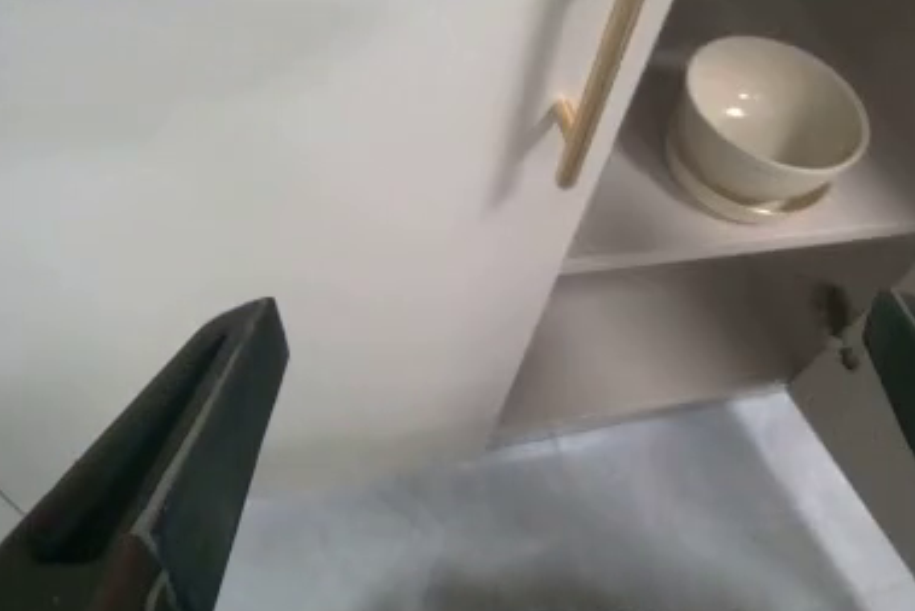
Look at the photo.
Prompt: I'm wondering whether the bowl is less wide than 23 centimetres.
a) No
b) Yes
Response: b) Yes

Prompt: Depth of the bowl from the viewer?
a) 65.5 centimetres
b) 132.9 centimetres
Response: a) 65.5 centimetres

